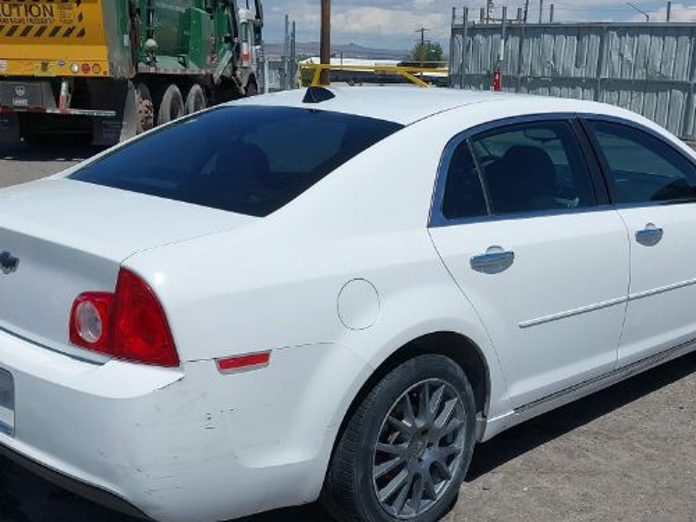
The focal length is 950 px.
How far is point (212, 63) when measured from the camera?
61.1 ft

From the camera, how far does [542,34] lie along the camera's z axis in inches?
938

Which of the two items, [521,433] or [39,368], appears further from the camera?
[521,433]

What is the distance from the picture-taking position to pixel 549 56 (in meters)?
23.7

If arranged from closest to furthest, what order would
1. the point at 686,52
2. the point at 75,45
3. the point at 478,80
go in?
the point at 75,45 < the point at 686,52 < the point at 478,80

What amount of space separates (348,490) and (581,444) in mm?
1603

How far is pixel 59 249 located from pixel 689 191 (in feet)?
10.6

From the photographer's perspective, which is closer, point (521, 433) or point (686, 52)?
point (521, 433)

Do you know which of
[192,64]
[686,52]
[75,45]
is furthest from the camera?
[686,52]

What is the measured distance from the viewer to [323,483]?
3.17 m

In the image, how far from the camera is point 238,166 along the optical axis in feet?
12.1

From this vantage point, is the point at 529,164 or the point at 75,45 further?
the point at 75,45

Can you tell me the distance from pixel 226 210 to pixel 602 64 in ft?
68.6

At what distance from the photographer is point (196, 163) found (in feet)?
12.4

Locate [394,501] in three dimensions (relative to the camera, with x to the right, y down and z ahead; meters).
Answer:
(0.17, 0.87, 3.37)

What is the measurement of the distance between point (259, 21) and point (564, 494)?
1925 centimetres

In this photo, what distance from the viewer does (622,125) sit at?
15.1 feet

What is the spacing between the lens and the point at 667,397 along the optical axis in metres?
5.01

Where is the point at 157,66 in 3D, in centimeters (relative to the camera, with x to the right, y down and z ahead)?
(-298, -305, 1545)

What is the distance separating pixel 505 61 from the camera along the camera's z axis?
80.8ft

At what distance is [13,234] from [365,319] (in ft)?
3.92

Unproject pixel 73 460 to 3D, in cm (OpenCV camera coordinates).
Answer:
(-83, 61, 290)

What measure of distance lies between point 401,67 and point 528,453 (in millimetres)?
24956
